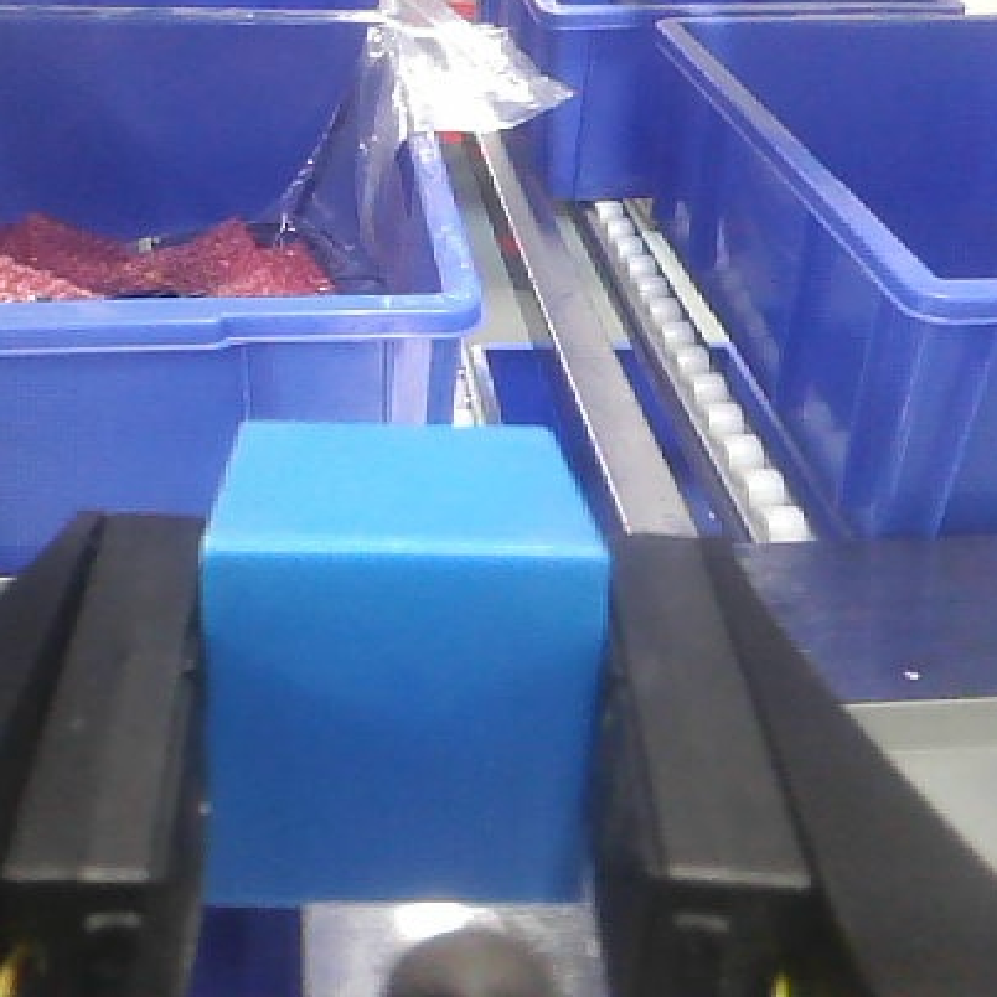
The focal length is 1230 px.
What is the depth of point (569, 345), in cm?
78.6
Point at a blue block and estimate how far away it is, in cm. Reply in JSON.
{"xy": [407, 576], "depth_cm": 10.0}
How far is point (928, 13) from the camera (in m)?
0.952
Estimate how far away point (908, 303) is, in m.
0.559
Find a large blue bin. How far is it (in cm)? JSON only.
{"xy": [926, 217], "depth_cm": 99.9}
